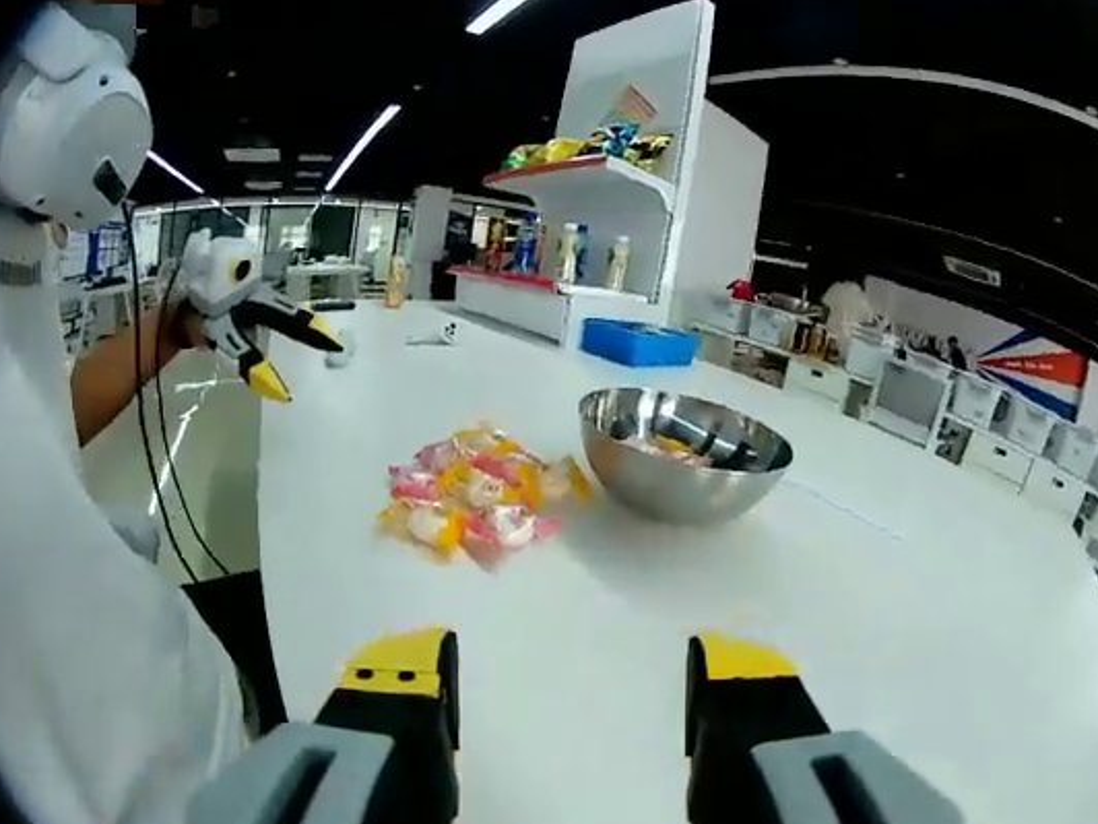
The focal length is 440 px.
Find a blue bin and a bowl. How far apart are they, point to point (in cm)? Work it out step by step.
Blue bin: at (636, 343), depth ≈ 102.7 cm
Bowl: at (677, 492), depth ≈ 31.4 cm
Gap across the image ≈ 25.4 cm
Depth gap = 102.7 − 31.4 = 71.3 cm
Straight-line distance = √(gap across the image² + depth gap²) = √(25.4² + 71.3²) = 75.7 cm
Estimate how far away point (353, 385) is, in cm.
61.1
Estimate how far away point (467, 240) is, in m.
6.846
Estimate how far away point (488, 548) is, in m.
0.315
